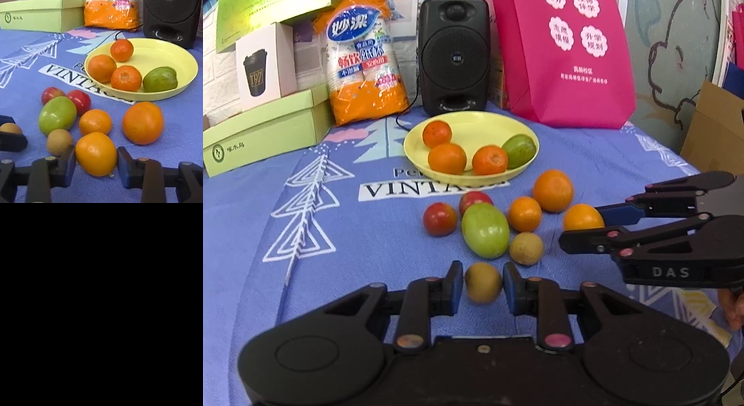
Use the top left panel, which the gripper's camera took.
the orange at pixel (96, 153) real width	2.7 centimetres
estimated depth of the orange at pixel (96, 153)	12.2 centimetres
